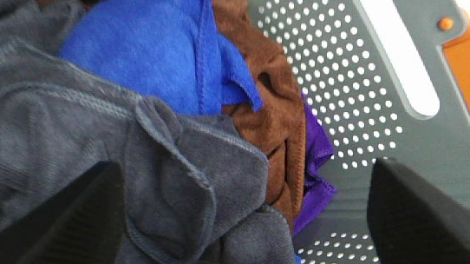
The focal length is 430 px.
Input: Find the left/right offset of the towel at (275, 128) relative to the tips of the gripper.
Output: right: 2.4 centimeters
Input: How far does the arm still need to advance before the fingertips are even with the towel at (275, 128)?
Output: approximately 17.4 centimeters
